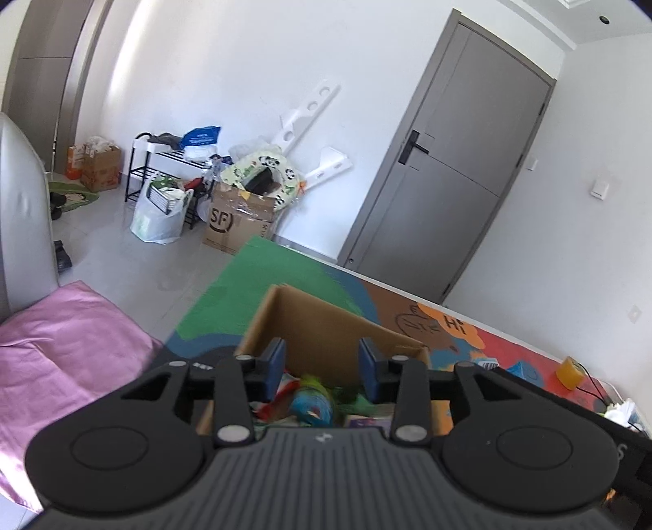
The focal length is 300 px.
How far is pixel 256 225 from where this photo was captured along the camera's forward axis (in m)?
1.685

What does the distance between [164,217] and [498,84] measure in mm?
2206

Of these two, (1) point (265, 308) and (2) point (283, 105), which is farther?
(2) point (283, 105)

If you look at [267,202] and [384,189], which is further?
[384,189]

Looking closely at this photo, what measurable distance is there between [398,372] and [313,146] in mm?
1847

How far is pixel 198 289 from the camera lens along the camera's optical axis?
1.449 m

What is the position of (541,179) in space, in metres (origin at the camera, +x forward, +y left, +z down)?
(1.395, -1.290, -0.552)

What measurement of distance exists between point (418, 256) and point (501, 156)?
2.997 ft

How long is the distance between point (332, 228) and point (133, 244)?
1.259 metres

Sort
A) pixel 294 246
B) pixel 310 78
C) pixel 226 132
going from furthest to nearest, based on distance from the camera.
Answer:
pixel 294 246 > pixel 226 132 > pixel 310 78

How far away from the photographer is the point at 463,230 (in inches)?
75.31

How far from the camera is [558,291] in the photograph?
1.074 metres

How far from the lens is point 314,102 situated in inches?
63.00

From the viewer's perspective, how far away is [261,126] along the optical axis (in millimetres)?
1723

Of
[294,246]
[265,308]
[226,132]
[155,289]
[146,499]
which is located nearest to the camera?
[146,499]

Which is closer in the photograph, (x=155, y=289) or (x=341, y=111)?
(x=155, y=289)

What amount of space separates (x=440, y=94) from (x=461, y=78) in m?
0.193

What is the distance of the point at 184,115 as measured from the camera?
1.710 m

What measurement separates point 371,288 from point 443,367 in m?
0.199

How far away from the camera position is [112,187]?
1868mm

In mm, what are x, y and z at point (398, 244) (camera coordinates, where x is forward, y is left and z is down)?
(2008, -509, -187)

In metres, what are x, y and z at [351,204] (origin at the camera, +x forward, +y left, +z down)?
(1.907, -0.180, -0.435)

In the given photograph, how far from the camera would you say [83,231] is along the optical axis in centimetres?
137.8
